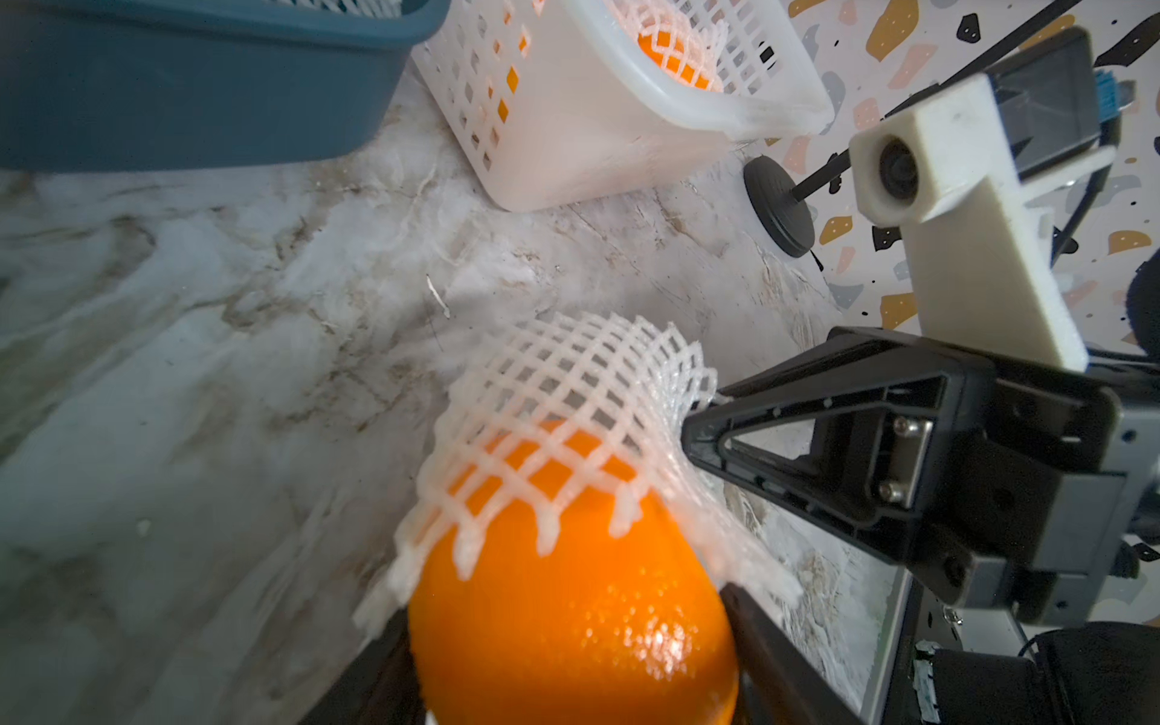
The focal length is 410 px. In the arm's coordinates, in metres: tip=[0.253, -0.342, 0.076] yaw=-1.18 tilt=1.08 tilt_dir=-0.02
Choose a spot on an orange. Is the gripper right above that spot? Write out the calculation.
Orange: at (589, 632)
Going straight down, the gripper lands at: (573, 607)
Offset right in the picture ≈ -0.016 m (measured in the arm's xy plane; from this camera angle, the point appears right of the landing spot)
Offset up in the picture ≈ -0.003 m
Picture right, in the arm's axes = (cos(yaw), sin(yaw)) = (cos(-1.18), sin(-1.18)) = (0.381, -0.925)
Picture up, in the arm's axes = (-sin(yaw), cos(yaw)) = (0.925, 0.381)
Move = offset right × picture right + offset up × picture up = -0.016 × (0.381, -0.925) + (-0.003) × (0.925, 0.381) = (-0.009, 0.014) m
Goal = tip + move = (0.253, -0.342) + (-0.009, 0.014) = (0.244, -0.328) m
Distance to move = √((-0.009)² + 0.014²) = 0.017 m
Lined up (within 0.02 m)? 0.017 < 0.02, so yes
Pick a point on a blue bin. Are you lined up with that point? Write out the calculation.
Blue bin: at (135, 84)
Going straight down, the gripper lands at: (573, 607)
Offset right in the picture ≈ -0.111 m
Offset up in the picture ≈ 0.096 m
Picture right, in the arm's axes = (cos(yaw), sin(yaw)) = (cos(-1.18), sin(-1.18)) = (0.381, -0.925)
Picture up, in the arm's axes = (-sin(yaw), cos(yaw)) = (0.925, 0.381)
Move = offset right × picture right + offset up × picture up = -0.111 × (0.381, -0.925) + 0.096 × (0.925, 0.381) = (0.047, 0.139) m
Goal = tip + move = (0.253, -0.342) + (0.047, 0.139) = (0.300, -0.203) m
Distance to move = √(0.047² + 0.139²) = 0.147 m
Lined up (within 0.02 m)? 0.147 ≥ 0.02, so no
